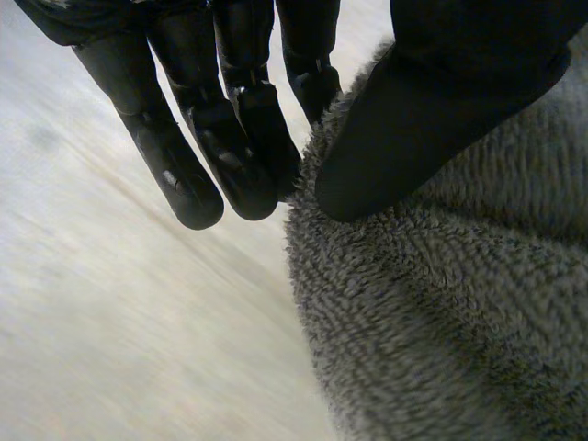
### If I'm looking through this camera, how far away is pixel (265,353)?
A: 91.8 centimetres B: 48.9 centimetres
B: 48.9 centimetres

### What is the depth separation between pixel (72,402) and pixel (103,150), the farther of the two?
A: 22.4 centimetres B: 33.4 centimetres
A: 22.4 centimetres

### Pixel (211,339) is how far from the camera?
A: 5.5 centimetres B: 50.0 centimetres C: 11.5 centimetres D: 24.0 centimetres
B: 50.0 centimetres

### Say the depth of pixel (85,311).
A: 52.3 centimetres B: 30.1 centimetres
A: 52.3 centimetres

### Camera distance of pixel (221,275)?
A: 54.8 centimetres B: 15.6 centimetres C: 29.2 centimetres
A: 54.8 centimetres

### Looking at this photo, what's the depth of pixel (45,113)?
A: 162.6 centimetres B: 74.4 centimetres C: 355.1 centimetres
B: 74.4 centimetres

